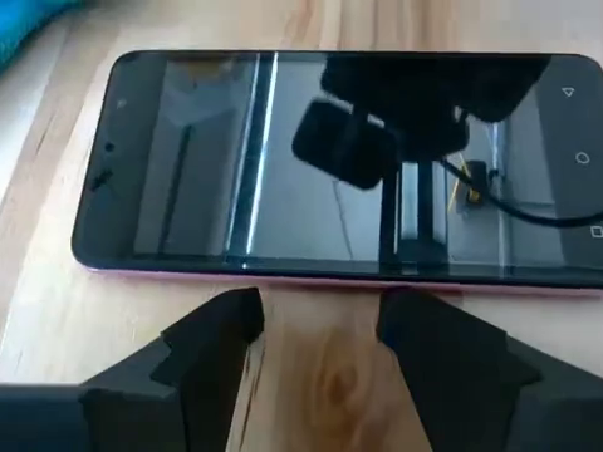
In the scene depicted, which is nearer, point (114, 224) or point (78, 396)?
point (78, 396)

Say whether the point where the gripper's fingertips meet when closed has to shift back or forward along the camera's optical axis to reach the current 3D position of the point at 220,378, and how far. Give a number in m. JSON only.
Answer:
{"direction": "back", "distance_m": 0.035}

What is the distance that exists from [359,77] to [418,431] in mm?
94

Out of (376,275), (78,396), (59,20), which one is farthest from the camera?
(59,20)

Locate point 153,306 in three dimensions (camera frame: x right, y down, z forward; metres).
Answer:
(-0.039, 0.021, 0.104)

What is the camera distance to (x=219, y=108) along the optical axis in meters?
0.115

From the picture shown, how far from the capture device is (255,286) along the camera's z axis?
106 mm

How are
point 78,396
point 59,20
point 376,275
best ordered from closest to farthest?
point 78,396 → point 376,275 → point 59,20

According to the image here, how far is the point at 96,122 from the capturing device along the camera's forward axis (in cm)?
12.4

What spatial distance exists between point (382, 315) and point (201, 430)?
0.054m

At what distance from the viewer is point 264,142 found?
0.111 metres

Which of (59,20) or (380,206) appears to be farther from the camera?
(59,20)

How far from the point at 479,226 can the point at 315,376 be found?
0.178 ft

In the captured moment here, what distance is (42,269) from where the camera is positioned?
0.107m

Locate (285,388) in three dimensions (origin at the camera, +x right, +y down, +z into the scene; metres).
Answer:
(-0.004, 0.039, 0.097)

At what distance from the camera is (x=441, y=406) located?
80 mm

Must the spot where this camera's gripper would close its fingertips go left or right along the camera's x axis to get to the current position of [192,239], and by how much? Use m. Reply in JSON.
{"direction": "left", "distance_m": 0.033}

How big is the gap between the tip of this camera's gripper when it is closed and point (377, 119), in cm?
5.2

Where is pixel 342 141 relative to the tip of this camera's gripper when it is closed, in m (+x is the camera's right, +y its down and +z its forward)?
(0.006, -0.043, 0.001)

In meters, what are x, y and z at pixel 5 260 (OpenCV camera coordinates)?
(-0.082, 0.010, 0.108)

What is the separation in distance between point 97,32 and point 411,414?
0.156 m

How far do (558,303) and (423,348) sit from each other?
43 mm

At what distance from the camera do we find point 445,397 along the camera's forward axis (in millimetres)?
78

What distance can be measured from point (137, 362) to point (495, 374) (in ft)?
0.183

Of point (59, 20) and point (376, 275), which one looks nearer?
point (376, 275)

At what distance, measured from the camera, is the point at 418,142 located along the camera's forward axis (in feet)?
0.363

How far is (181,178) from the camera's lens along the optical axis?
0.354ft
